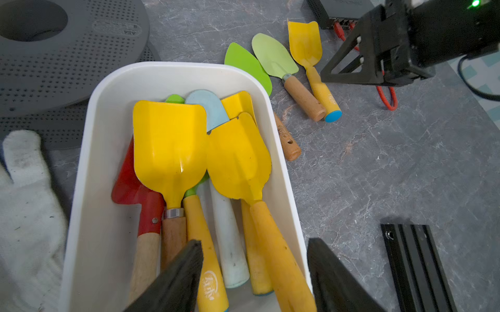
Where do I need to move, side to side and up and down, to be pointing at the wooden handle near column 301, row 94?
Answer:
Jog 0.074 meters to the right and 0.040 meters up.
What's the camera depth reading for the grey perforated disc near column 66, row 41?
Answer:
It's 0.162 meters away.
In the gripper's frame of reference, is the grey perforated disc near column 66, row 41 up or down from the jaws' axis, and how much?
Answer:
0.100 meters up relative to the gripper axis.
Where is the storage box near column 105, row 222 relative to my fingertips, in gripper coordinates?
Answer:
In the end effector's own frame, reaching the storage box near column 105, row 222 takes a move of 0.120 meters to the left, 0.024 meters down and 0.039 meters forward.
